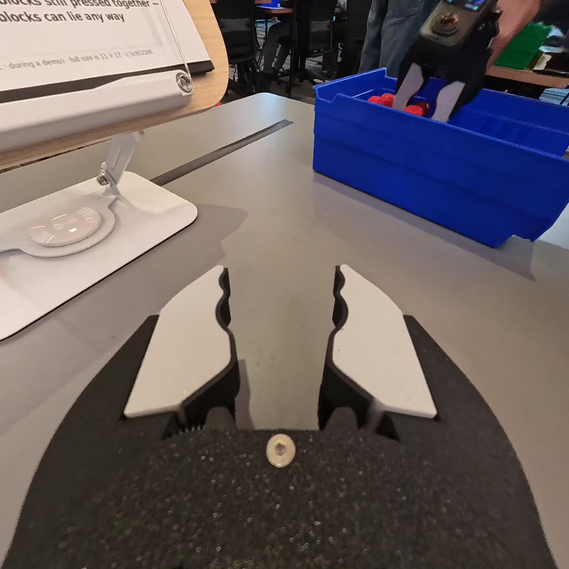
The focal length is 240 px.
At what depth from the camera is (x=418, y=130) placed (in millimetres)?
251

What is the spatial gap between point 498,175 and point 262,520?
0.32 m

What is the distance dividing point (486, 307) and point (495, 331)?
2.7 cm

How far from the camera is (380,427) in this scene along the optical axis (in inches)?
2.50

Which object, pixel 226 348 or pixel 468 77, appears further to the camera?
pixel 468 77

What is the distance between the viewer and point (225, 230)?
0.27m

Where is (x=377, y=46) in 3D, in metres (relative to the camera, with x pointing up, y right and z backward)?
(1.042, 0.409, -1.043)

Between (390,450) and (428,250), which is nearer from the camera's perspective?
(390,450)

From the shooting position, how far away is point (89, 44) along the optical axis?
14.4 cm

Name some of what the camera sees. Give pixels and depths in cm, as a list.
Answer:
- bin [431, 172]: 26.9 cm
- grey table [308, 231]: 28.3 cm
- instruction sheet [92, 55]: 14.5 cm

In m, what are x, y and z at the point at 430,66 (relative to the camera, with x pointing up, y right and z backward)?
(0.289, 0.194, -0.317)

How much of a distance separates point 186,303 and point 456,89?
1.409 feet

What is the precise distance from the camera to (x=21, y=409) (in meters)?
0.15

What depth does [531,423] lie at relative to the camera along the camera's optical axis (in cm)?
16.7

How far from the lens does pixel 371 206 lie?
1.065 ft

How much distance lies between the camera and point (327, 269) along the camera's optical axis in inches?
9.73

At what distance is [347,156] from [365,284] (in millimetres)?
279

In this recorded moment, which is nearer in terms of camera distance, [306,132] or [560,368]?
[560,368]
